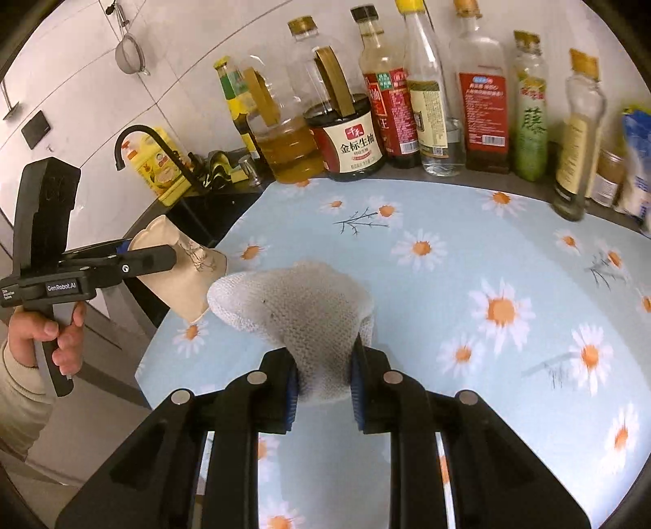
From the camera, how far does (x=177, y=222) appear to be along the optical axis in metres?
0.662

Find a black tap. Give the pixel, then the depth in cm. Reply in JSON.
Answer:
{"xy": [167, 150], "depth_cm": 52.1}

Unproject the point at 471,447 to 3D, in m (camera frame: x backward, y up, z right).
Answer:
(-0.043, -0.045, 0.038)

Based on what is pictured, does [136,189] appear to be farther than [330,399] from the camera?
Yes

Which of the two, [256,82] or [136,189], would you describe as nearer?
[256,82]

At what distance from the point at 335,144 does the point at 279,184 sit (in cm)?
15.4

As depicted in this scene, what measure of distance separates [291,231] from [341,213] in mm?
71

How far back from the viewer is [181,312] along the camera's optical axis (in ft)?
0.622

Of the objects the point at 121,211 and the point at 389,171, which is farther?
the point at 121,211

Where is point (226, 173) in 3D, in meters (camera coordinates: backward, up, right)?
(-0.536, 0.230, -0.230)

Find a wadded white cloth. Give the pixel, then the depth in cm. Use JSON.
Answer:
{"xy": [301, 305], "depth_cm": 10.0}

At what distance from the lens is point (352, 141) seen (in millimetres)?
307

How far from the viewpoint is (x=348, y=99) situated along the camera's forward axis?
0.262 m

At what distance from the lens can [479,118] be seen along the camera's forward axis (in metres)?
0.219

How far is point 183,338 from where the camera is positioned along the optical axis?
281mm

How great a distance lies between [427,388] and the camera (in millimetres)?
161

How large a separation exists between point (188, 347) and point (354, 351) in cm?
25.7

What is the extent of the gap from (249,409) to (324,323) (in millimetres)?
45

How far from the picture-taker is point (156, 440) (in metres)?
0.044
